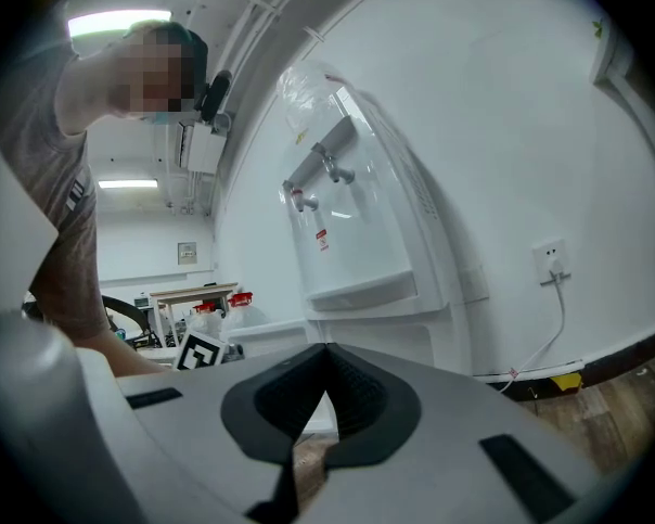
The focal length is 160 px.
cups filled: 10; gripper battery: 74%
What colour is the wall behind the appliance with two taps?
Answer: White
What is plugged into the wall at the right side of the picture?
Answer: A white power plug with a cord
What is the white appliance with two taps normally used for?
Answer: Dispensing drinking water
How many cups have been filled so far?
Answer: 10 cups
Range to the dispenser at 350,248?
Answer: 29.9 cm
